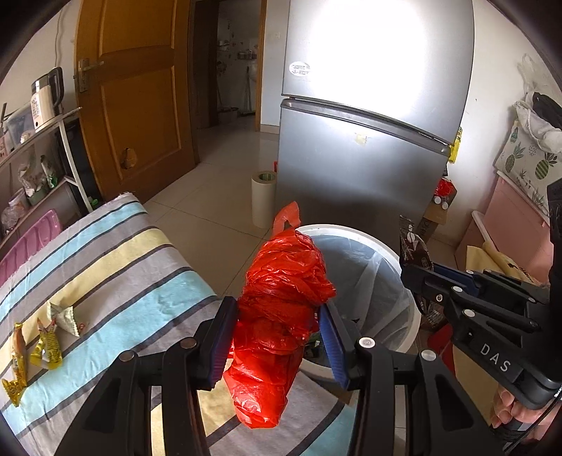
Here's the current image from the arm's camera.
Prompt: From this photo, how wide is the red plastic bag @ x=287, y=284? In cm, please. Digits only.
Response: 4.1

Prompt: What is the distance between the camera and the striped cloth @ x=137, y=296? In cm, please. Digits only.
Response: 18.8

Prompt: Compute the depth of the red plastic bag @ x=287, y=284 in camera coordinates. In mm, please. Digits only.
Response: 101

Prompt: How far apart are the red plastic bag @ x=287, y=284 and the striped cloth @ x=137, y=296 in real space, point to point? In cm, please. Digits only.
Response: 18.0

